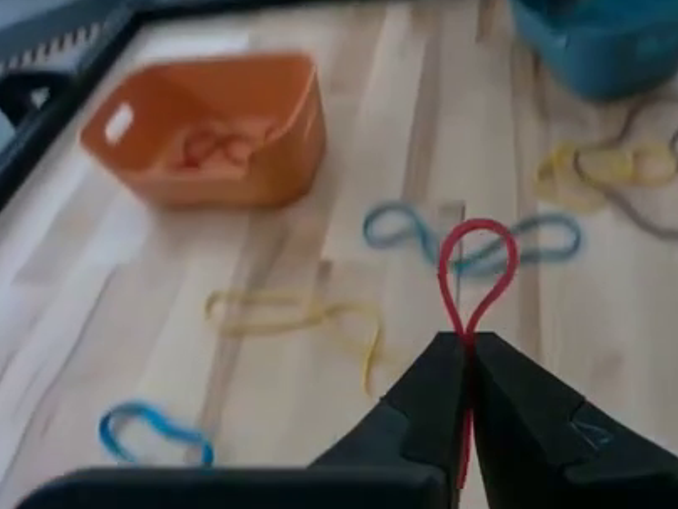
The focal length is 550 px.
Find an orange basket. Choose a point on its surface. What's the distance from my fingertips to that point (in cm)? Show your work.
Where the fingertips would meet: pixel (468, 353), depth: about 11.0 cm
Orange basket: pixel (205, 133), depth: about 42.5 cm
Forward = object depth - fingertip depth = 42.5 - 11.0 = 31.5 cm
Right of the fingertips: about -17.7 cm
Down from the fingertips: about -11.7 cm
Distance = sqrt(forward^2 + right^2 + down^2) = sqrt(31.5^2 + (-17.7)^2 + (-11.7)^2) = 38.0 cm
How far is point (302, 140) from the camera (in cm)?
34.9
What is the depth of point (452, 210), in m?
0.343
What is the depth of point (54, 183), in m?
0.427
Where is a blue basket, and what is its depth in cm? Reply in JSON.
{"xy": [608, 36], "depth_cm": 33.8}
